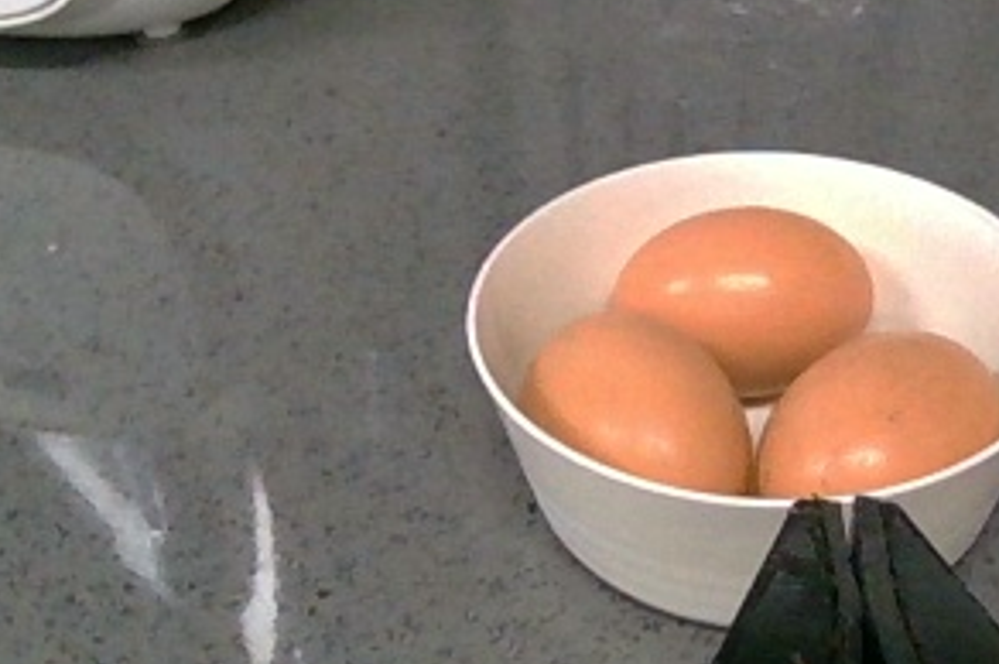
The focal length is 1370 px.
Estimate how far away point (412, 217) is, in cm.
38.5
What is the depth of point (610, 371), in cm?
25.7
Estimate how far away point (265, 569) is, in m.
0.271
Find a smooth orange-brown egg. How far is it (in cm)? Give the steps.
Position in the image: (901, 405)
Edge pixels: (761, 449), (989, 374)
Span in the image = sqrt((989 - 761)^2 + (449 - 374)^2) = 240 px
True span ≈ 4.5 cm
Depth = focal length * true span / span in the image = 1370 * 4.5 / 240 = 25.7 cm
